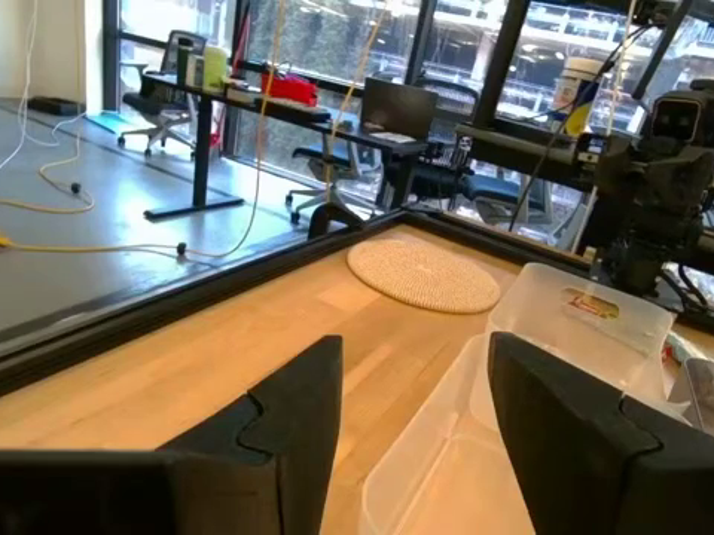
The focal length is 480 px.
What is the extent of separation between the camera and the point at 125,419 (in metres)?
0.309

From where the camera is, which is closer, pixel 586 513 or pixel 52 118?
pixel 586 513

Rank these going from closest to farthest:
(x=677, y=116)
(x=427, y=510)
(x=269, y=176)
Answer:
(x=427, y=510)
(x=677, y=116)
(x=269, y=176)

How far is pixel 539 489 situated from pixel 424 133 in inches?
99.42

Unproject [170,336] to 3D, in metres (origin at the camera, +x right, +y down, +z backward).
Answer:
(-0.155, 0.058, -0.400)

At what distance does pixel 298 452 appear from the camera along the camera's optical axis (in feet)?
0.225

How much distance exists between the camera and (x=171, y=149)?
4761mm

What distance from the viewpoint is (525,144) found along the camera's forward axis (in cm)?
108.0

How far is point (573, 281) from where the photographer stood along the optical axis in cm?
49.4

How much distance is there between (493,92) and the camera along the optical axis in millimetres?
1086

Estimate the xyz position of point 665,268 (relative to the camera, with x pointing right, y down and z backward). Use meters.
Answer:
(0.432, 0.001, -0.664)

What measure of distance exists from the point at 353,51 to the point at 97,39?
293.6 cm

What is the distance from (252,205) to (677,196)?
346.4 cm

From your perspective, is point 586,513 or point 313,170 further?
point 313,170

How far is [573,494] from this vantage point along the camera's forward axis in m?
0.069

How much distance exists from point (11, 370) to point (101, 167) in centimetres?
408.5

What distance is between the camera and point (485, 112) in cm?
112.2

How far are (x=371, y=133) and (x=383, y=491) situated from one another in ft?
7.355

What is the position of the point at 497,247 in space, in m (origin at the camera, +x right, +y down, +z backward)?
(0.227, -0.032, -0.774)

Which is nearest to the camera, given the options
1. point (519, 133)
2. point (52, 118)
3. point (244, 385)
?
point (244, 385)

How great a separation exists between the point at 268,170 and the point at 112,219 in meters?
1.643

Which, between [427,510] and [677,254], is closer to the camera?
[427,510]

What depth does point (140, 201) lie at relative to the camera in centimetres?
337.9
